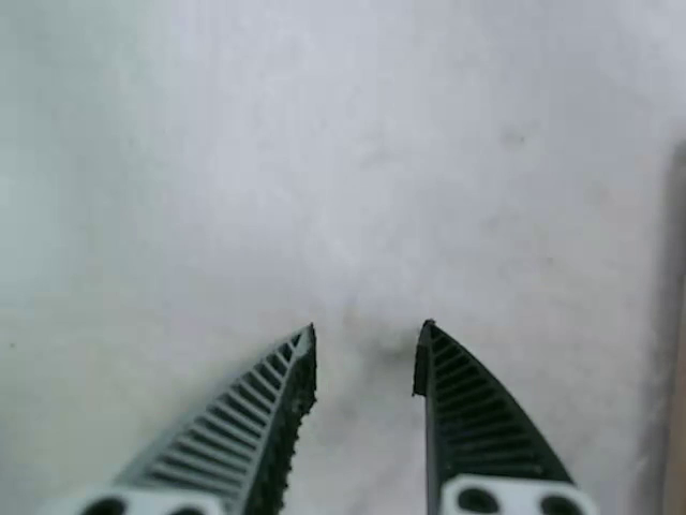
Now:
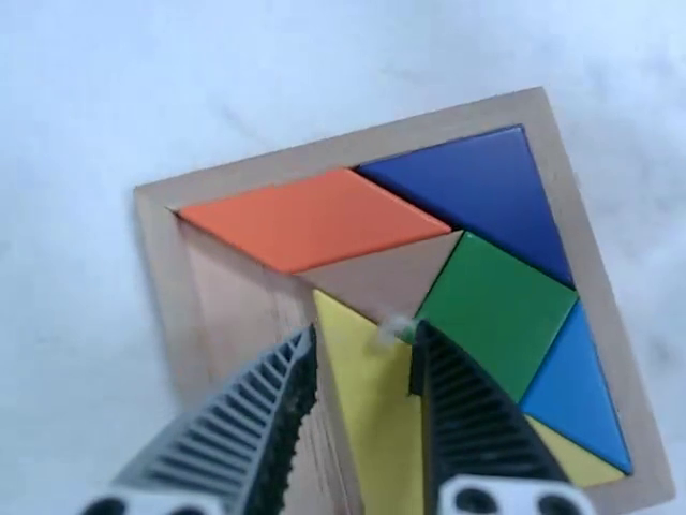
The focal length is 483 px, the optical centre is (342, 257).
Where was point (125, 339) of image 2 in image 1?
[610, 278]
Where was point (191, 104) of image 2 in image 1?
out of view
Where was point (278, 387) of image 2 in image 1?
on the gripper
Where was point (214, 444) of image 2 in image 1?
on the gripper
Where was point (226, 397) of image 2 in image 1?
on the gripper
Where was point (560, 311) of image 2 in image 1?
out of view
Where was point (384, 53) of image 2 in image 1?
out of view
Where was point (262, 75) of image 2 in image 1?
out of view
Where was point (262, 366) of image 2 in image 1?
on the gripper
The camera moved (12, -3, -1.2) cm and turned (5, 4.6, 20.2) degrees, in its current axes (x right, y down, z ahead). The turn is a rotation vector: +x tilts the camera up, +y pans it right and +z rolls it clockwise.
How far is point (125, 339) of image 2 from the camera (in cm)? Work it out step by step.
Match in image 1: (610, 278)
Lens distortion: small
Corrected for the turn = (610, 278) rotated by (-5, -4.6, -20.2) degrees = (560, 234)
Disparity in x = 560 - 125 = 435 px
Pixels from centre = 560 - 342 = 218 px
Depth = (focal length · move right - pixels from centre · move ahead) / disparity = (483 · 12 - 218 · (-1.2)) / 435 = (5796 - (-261.6)) / 435 = 6057.6 / 435 = 13.9 cm
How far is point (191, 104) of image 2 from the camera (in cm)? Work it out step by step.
Match in image 1: out of view, so can't triangulate
Estimated depth ≈ 14.7 cm
